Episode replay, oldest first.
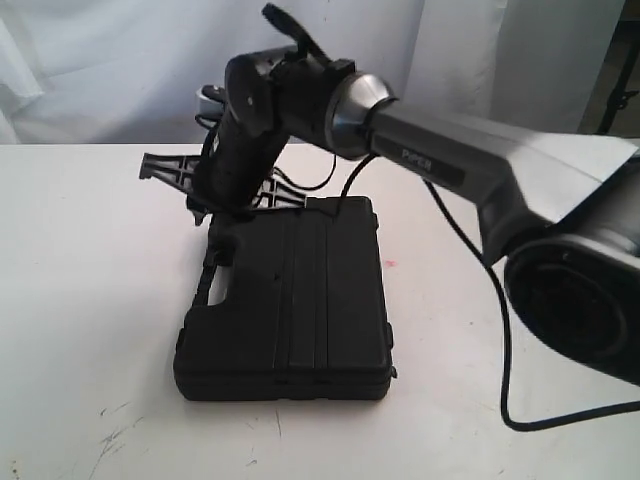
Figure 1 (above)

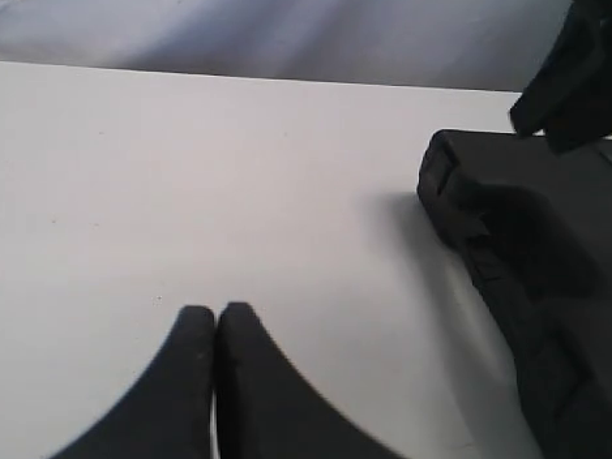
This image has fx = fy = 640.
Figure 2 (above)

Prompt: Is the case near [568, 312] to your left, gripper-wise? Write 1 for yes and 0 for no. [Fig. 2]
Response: 0

